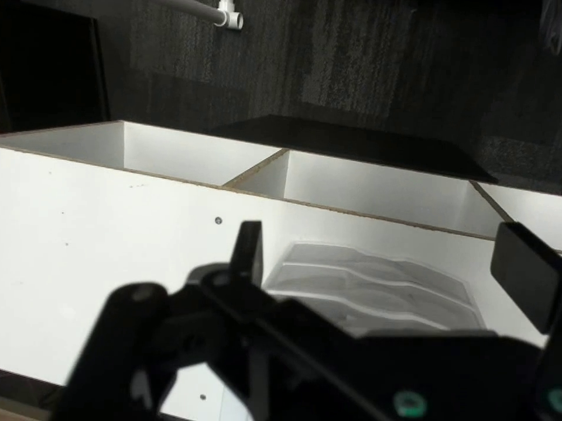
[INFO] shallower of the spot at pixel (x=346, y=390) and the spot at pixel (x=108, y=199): The spot at pixel (x=346, y=390)
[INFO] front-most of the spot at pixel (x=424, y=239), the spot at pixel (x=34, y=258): The spot at pixel (x=424, y=239)
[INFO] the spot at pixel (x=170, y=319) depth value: 10.8 centimeters
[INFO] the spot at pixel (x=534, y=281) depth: 13.1 centimeters
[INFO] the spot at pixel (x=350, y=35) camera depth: 108.2 centimeters
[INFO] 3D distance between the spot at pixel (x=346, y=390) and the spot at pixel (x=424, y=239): 34.5 centimeters
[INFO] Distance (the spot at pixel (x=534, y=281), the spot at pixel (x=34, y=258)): 52.1 centimeters
